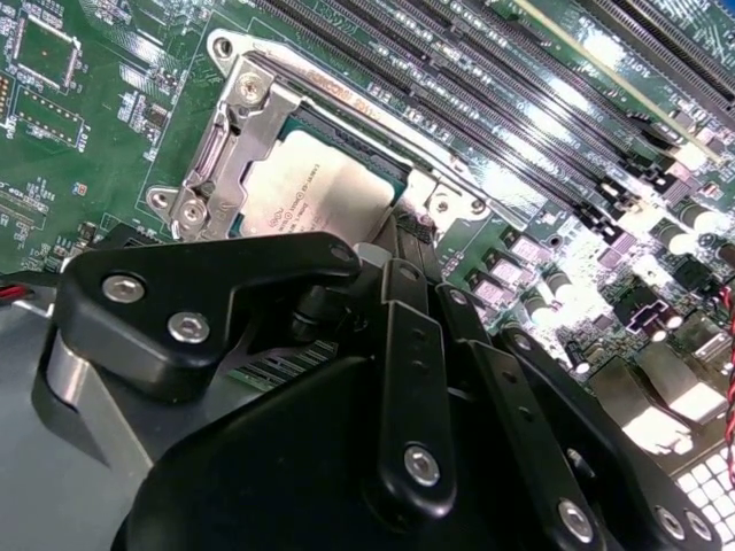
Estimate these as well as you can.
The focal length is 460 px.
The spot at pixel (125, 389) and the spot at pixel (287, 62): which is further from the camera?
the spot at pixel (287, 62)
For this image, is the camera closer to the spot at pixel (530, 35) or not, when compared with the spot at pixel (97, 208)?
yes
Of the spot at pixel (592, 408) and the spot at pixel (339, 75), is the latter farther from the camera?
yes
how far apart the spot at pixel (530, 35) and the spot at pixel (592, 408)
10.2 cm
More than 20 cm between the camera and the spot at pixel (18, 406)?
no
